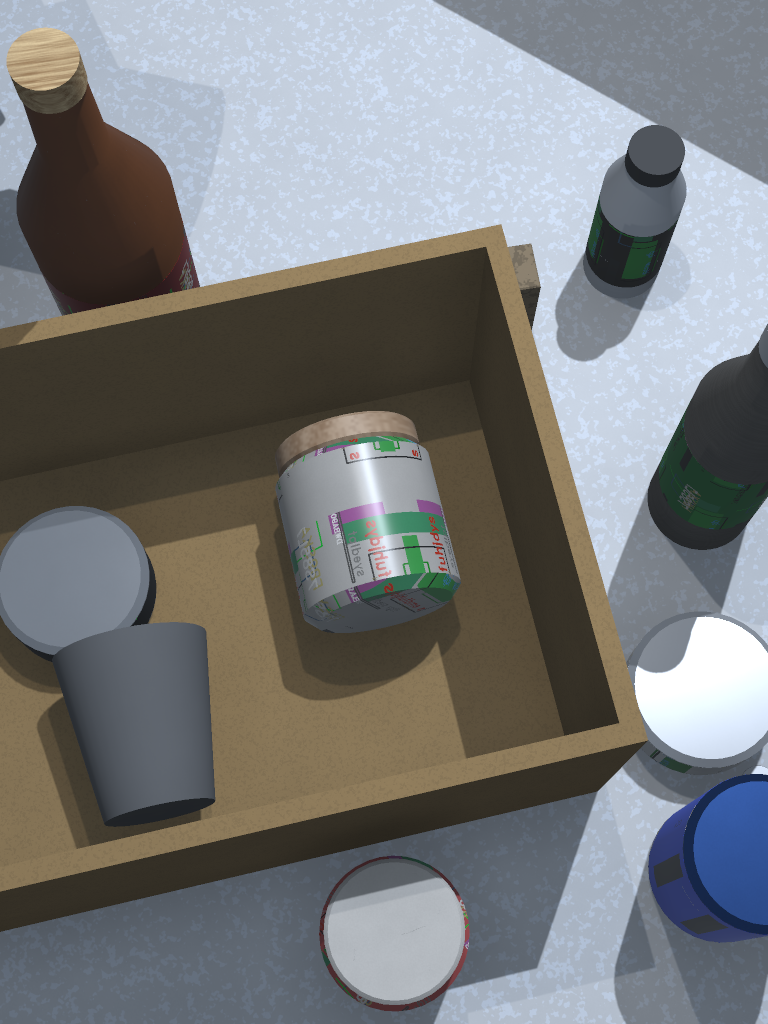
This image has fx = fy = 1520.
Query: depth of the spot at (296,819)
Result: 26 inches
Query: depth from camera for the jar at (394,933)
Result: 28 inches
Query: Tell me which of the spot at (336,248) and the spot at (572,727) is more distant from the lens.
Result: the spot at (336,248)
